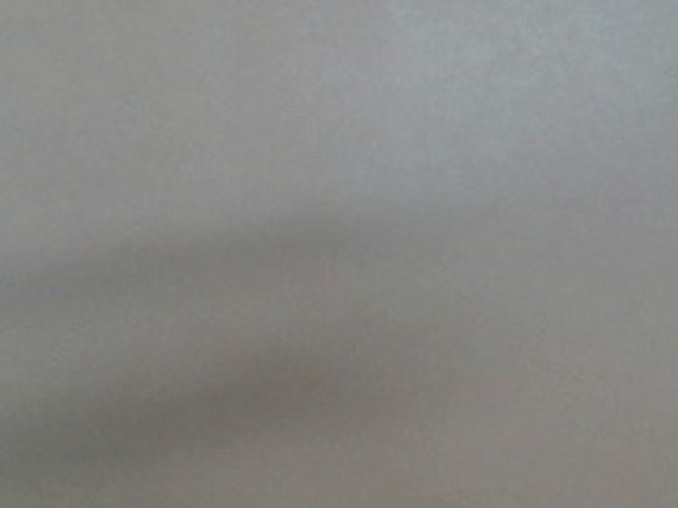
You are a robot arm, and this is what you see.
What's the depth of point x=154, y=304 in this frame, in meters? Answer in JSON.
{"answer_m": 0.58}
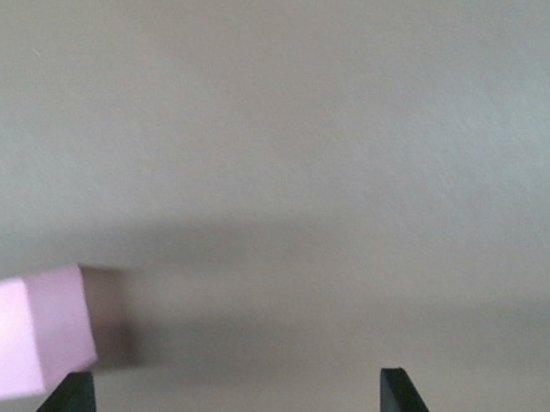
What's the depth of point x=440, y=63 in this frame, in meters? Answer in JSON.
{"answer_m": 0.28}
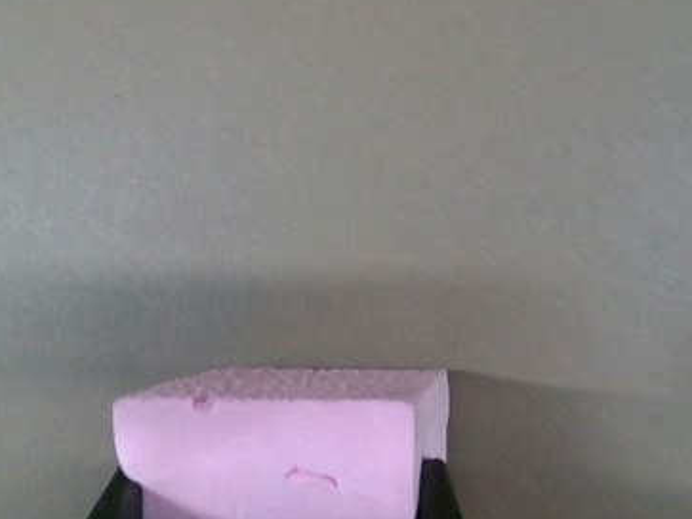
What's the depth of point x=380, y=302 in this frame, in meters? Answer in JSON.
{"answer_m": 0.19}
